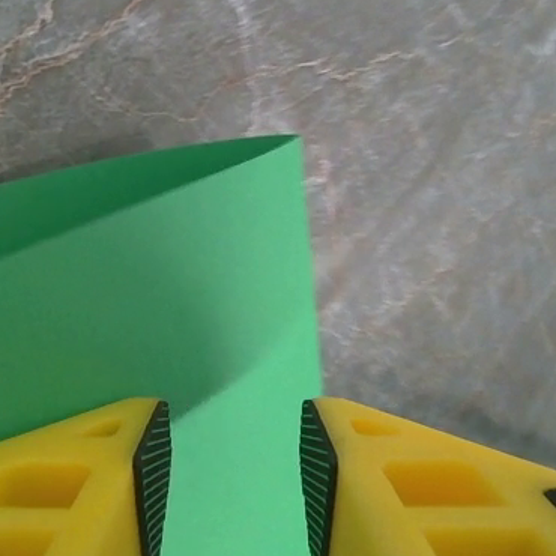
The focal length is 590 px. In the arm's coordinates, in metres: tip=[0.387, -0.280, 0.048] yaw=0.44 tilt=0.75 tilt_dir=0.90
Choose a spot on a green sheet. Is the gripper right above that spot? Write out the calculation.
Green sheet: at (54, 293)
Going straight down, the gripper lands at: (127, 358)
Error right in the image ≈ -0.027 m
Error up in the image ≈ 0.026 m
Image right, in the arm's axes = (cos(yaw), sin(yaw)) = (cos(0.44), sin(0.44)) = (0.905, 0.426)
Image up, in the arm's axes = (-sin(yaw), cos(yaw)) = (-0.426, 0.905)
Move = error right × image right + error up × image up = -0.027 × (0.905, 0.426) + 0.026 × (-0.426, 0.905) = (-0.036, 0.012) m
Goal = tip + move = (0.387, -0.280) + (-0.036, 0.012) = (0.351, -0.268) m
Length of the move = √((-0.036)² + 0.012²) = 0.038 m
Lined up (within 0.02 m)? 0.038 ≥ 0.02, so no
